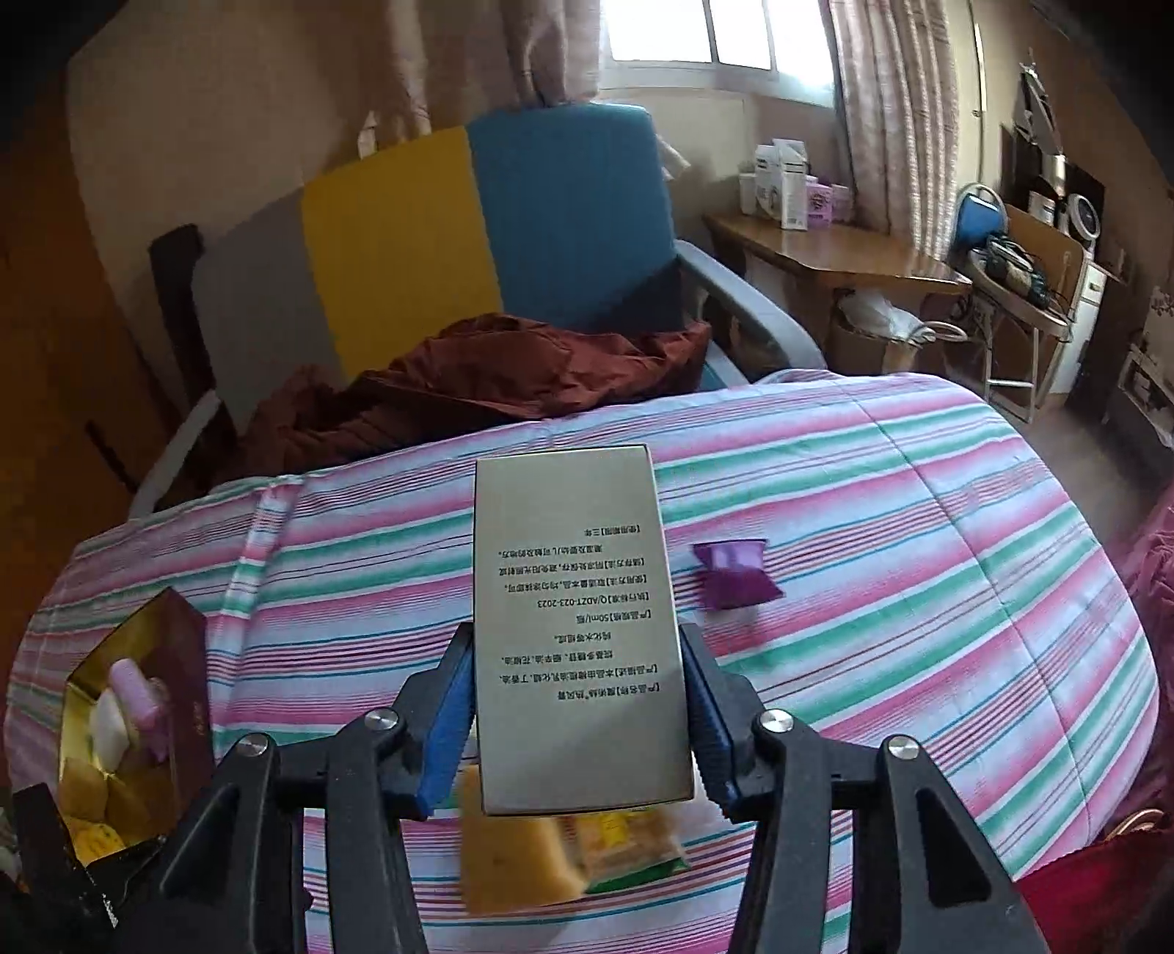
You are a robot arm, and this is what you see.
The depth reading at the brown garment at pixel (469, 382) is 529 mm.
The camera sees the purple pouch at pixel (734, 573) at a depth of 276 mm.
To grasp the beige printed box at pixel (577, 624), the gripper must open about 49 mm.
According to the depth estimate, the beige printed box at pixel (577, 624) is 105 mm from the camera.
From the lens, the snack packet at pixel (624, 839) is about 185 mm away.
